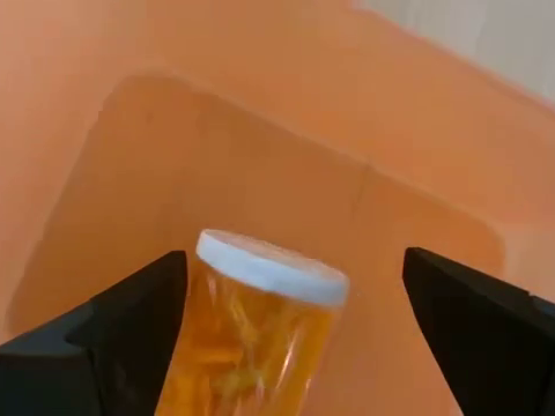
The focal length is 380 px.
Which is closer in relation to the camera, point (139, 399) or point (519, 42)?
point (139, 399)

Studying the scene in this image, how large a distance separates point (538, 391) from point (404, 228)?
0.271 feet

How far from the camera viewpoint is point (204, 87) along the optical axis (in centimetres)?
13.2

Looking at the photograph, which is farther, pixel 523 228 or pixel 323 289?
pixel 523 228

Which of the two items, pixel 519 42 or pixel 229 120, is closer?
pixel 229 120

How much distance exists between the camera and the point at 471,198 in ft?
0.49

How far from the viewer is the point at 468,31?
153 mm

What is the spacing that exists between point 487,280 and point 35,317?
133 millimetres

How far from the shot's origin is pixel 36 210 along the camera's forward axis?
12.0 cm

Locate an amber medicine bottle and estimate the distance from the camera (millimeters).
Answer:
(256, 324), 109 millimeters

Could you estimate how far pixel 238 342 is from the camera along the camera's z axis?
11.0 cm

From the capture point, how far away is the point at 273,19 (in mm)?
137

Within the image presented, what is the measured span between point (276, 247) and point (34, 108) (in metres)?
0.10

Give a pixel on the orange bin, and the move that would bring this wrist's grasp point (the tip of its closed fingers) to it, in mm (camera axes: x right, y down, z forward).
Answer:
(276, 173), offset (-7, -31, 26)

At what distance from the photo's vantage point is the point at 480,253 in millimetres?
148

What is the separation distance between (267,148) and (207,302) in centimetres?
5.8

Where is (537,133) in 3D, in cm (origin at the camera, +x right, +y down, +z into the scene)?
(10.7, -3.1, 15.6)

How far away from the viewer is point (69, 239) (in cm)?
12.1

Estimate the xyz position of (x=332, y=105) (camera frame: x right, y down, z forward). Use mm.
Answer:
(20, -38, 140)
